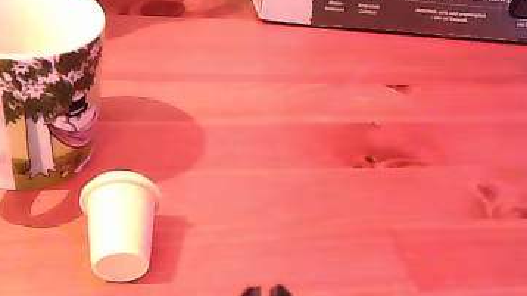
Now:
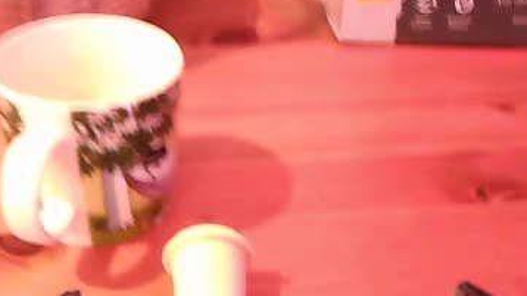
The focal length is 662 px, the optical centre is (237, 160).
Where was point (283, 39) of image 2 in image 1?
[209, 14]
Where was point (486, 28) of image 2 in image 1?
[392, 16]
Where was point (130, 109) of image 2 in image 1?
[53, 62]
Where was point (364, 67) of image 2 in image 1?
[280, 43]
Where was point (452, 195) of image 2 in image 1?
[344, 160]
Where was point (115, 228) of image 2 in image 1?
[37, 174]
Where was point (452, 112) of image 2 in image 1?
[354, 88]
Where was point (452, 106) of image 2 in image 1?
[355, 83]
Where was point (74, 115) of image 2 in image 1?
[1, 66]
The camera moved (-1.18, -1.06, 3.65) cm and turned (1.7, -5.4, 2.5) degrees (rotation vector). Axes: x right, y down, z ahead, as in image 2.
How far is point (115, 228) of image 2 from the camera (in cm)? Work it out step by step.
Same point in image 1: (37, 174)
Lens distortion: small
With the camera's turn undone = (37, 174) rotated by (-1.7, 5.4, -2.5) degrees = (104, 200)
Parallax in y = 200 − 228 = -28 px
Pixels from centre = 200 − 160 = 40 px
Depth = (focal length × move down − pixels from centre × move ahead) / parallax = (662 × (-1.06) − 40 × 3.65) / (-28) = (-701.72 − 146) / (-28) = -847.72 / (-28) = 30.3 cm
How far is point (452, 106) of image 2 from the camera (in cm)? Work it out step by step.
Same point in image 1: (355, 83)
Lens distortion: small
With the camera's turn undone = (355, 83) rotated by (-1.7, 5.4, -2.5) degrees = (417, 95)
Parallax in x = 417 − 452 = -35 px
Pixels from centre = 417 − 237 = 180 px
Depth = (focal length × move right − pixels from centre × move ahead) / parallax = (662 × (-1.18) − 180 × 3.65) / (-35) = (-781.16 − 657) / (-35) = -1438.16 / (-35) = 41.1 cm
